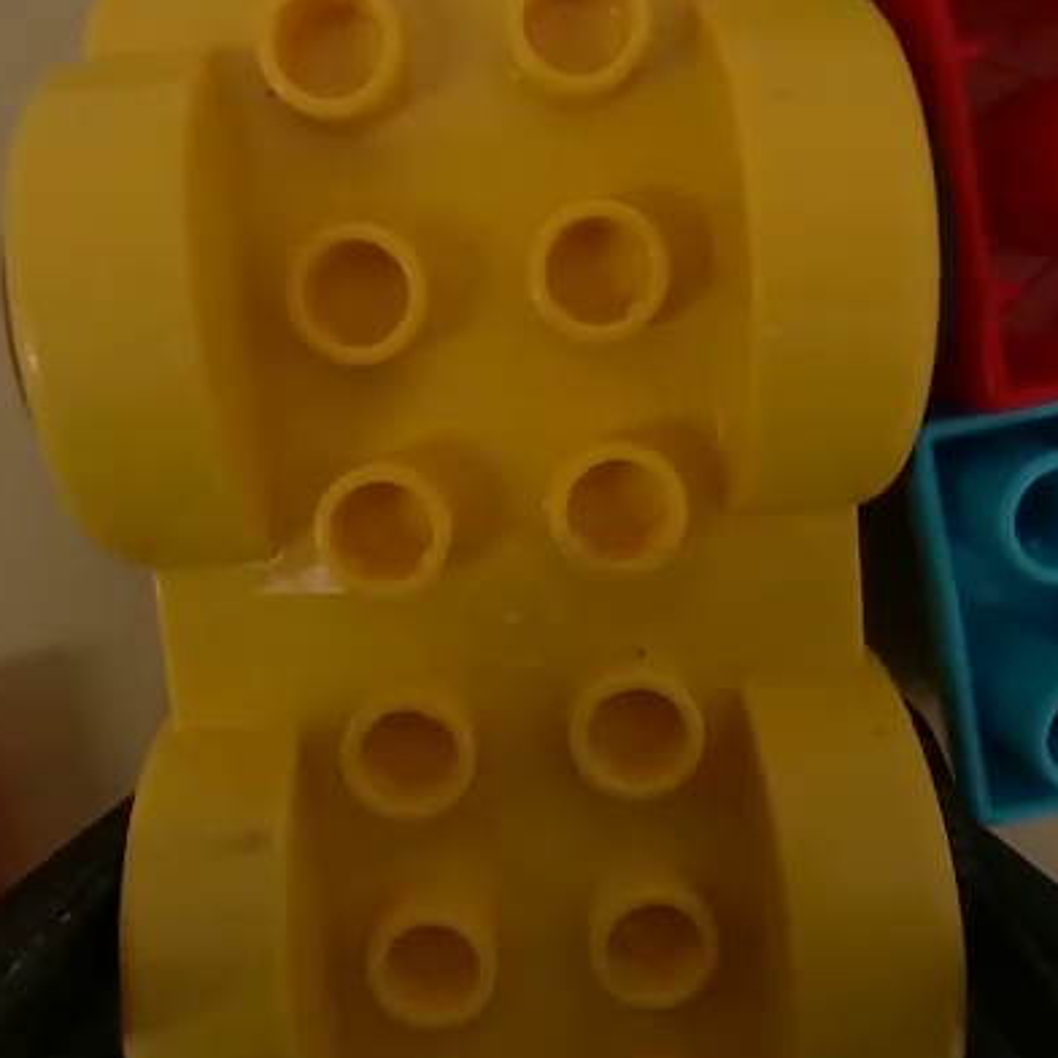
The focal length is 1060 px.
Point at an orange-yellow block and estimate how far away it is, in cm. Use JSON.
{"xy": [476, 276], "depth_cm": 6.8}
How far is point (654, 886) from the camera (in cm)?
7.1
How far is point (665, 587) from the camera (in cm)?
7.1
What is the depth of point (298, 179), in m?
0.07
